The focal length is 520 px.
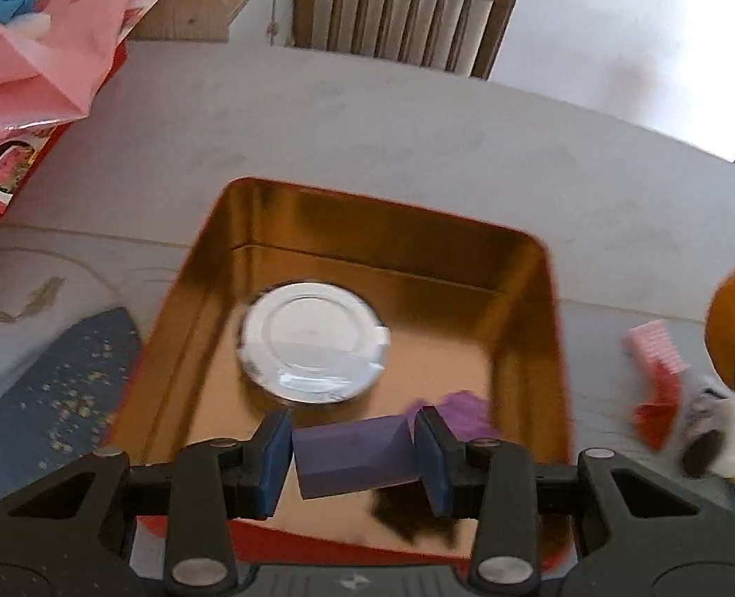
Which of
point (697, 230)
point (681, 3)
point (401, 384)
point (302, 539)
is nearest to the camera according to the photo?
point (302, 539)

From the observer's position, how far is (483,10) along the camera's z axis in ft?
3.10

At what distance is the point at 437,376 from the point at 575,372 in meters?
0.09

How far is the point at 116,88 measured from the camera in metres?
0.44

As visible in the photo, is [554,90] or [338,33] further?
[554,90]

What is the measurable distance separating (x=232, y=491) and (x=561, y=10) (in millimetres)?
1233

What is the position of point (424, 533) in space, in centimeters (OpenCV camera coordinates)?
(2.7, 11.0, 22.6)

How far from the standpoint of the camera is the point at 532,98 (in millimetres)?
527

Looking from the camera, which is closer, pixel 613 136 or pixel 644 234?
pixel 644 234

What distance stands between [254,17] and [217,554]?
73.1 cm

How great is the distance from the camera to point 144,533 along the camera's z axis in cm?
20.6

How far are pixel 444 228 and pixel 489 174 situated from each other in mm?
160

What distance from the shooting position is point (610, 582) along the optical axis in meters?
0.05

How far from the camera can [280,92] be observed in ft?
1.50

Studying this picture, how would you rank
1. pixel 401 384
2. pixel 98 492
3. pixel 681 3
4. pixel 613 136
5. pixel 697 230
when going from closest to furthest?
pixel 98 492, pixel 401 384, pixel 697 230, pixel 613 136, pixel 681 3

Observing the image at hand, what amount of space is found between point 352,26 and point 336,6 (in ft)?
0.19

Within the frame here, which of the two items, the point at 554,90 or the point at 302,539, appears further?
the point at 554,90

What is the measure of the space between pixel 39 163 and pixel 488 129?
40.0 cm

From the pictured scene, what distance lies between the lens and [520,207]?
1.306 feet

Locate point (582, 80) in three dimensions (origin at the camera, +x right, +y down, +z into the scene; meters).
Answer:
(0.533, -0.534, 1.129)

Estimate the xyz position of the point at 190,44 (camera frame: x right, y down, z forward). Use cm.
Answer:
(-19.5, -28.2, 50.7)

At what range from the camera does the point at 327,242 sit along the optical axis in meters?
0.31

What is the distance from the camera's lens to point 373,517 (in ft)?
0.75
